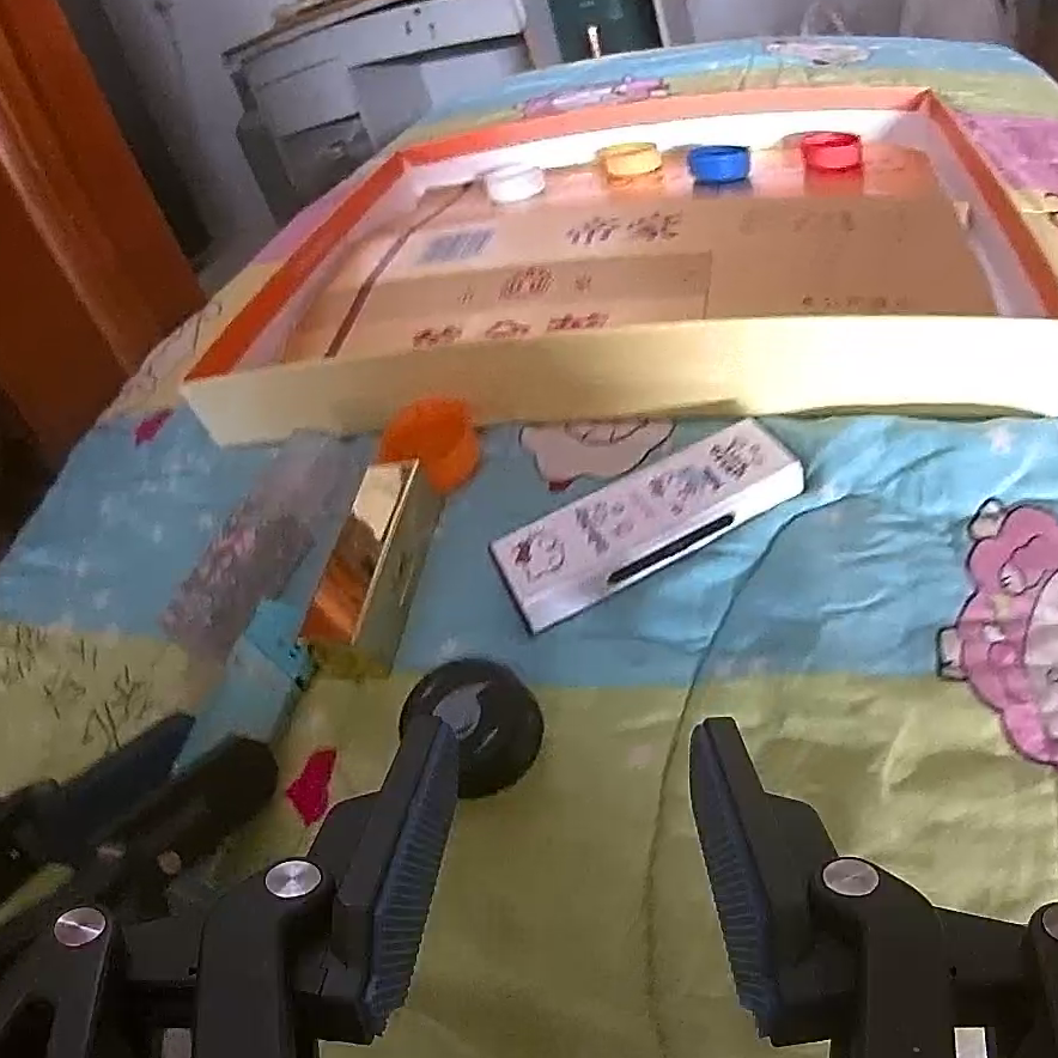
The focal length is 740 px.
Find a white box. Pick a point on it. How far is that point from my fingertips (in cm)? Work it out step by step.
Where the fingertips would meet: pixel (584, 749), depth ≈ 12.9 cm
White box: pixel (646, 522), depth ≈ 17.6 cm
Ahead = object depth - fingertip depth = 17.6 - 12.9 = 4.7 cm
Right of the fingertips ≈ 1.5 cm
Down from the fingertips ≈ -4.2 cm
Straight-line distance = √(ahead² + right² + down²) = √(4.7² + 1.5² + (-4.2)²) = 6.5 cm
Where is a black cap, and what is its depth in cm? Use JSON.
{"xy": [473, 712], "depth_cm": 15.0}
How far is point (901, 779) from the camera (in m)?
0.129
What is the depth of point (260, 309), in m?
0.286
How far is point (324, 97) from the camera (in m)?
1.656
